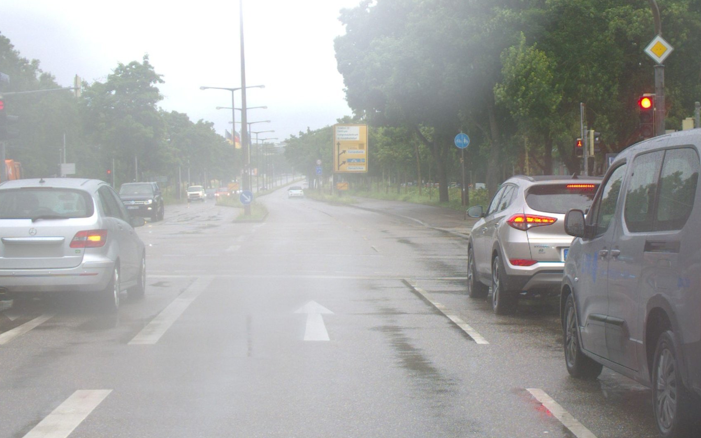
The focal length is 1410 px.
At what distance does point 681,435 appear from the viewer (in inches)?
286

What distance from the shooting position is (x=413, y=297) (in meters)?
19.0

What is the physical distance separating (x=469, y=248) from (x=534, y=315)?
1.04 meters

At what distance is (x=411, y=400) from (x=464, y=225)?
5.96m

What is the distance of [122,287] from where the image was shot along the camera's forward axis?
53.3ft

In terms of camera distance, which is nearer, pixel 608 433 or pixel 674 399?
pixel 674 399

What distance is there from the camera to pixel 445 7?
221 feet

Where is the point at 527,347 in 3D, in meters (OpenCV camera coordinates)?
(1.65, 1.20, 13.18)

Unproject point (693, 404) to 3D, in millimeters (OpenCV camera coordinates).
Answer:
(1786, 963, 7349)

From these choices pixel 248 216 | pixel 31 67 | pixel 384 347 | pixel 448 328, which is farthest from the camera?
pixel 248 216

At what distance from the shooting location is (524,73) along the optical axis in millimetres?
55740

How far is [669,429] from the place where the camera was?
7.24 metres

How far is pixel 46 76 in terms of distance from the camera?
24217 millimetres

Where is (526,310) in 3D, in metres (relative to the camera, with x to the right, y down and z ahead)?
(1.98, 1.02, 15.82)

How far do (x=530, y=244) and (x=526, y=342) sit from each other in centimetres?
257

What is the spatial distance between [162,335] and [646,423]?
7.57 m

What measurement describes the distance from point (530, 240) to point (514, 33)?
46.8 metres

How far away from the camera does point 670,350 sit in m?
7.28

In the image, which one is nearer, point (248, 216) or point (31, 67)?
point (31, 67)

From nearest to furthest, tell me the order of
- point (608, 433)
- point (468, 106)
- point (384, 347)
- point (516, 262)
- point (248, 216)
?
1. point (608, 433)
2. point (384, 347)
3. point (516, 262)
4. point (248, 216)
5. point (468, 106)

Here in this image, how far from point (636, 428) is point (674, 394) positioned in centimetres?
26

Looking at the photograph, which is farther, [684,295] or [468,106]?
[468,106]

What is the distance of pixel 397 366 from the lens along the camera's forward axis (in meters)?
11.5
